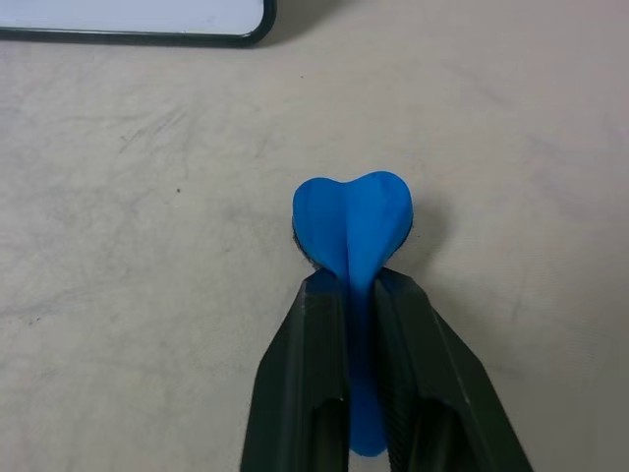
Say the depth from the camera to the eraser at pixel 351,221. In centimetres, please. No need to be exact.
Close to 10 centimetres.

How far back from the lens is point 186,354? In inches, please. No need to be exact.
I'd say 4 inches.

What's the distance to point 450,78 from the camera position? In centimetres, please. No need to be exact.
Roughly 15 centimetres from the viewpoint.

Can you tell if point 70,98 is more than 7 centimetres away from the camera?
Yes

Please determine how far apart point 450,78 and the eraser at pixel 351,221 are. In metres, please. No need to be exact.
They're about 0.08 metres apart.

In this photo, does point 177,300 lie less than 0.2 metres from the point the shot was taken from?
Yes

